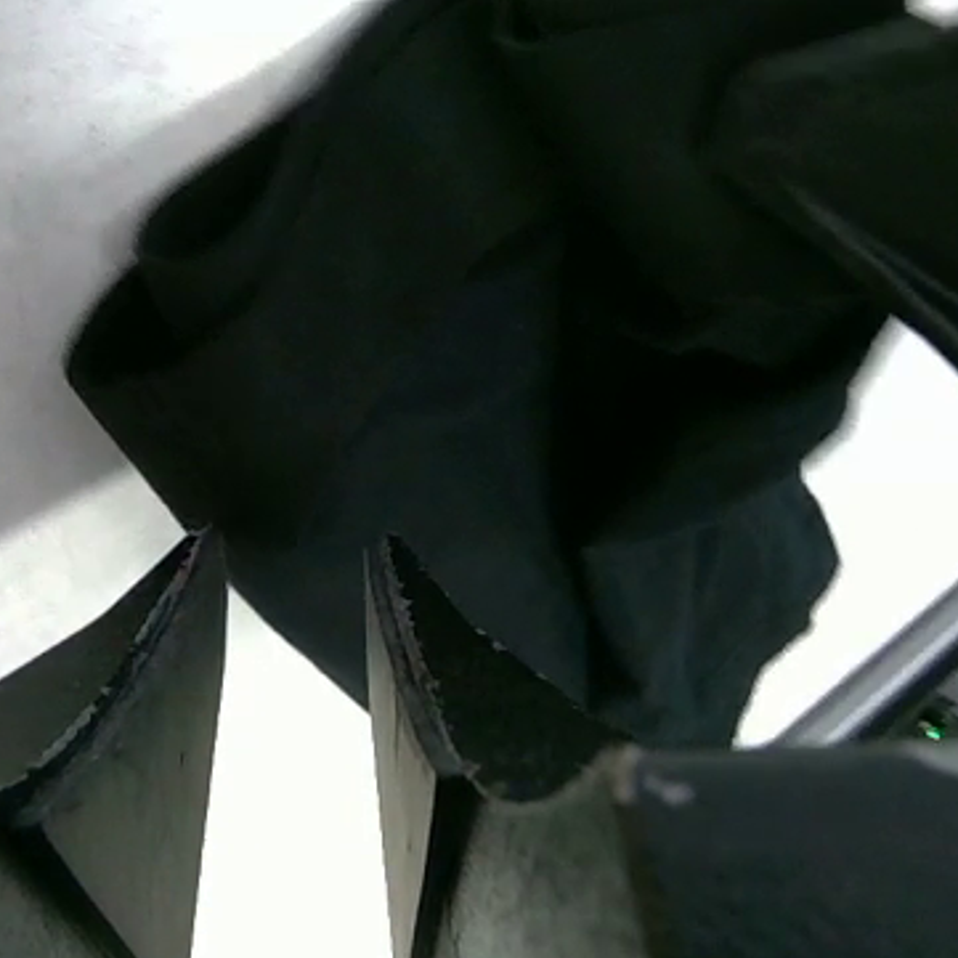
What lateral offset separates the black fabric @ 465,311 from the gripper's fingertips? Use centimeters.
2.6 cm right.
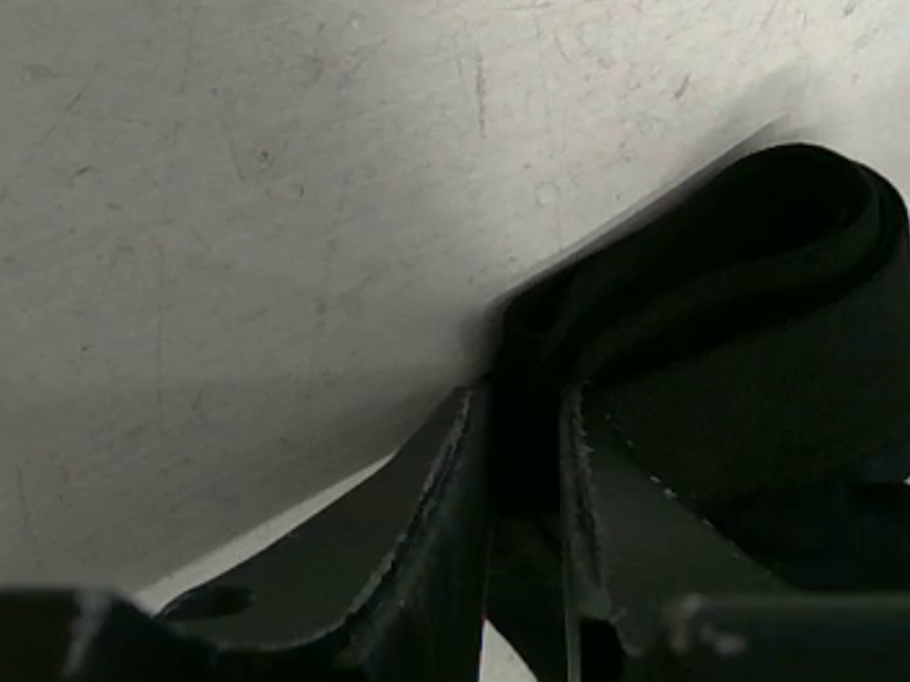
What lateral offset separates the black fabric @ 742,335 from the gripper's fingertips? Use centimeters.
3.2 cm right.
